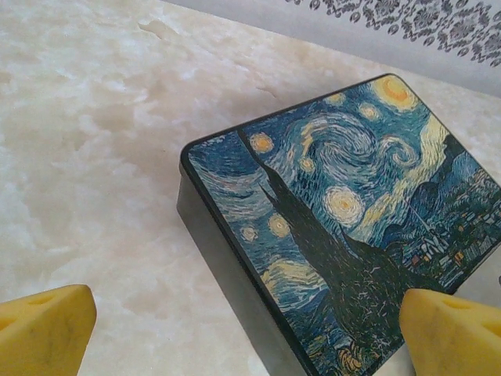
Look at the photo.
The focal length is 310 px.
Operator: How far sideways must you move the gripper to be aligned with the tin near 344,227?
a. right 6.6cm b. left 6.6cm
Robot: a
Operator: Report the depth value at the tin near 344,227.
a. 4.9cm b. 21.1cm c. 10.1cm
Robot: b
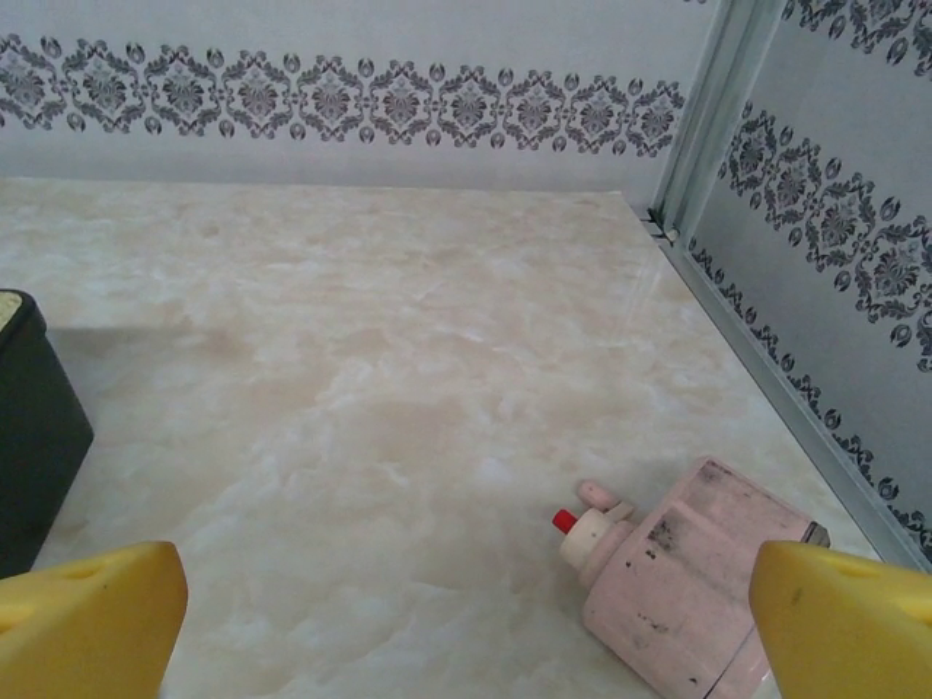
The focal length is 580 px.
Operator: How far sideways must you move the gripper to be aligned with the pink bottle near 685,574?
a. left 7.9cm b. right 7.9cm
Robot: b
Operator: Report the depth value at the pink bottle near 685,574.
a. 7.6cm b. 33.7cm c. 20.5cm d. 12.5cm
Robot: c
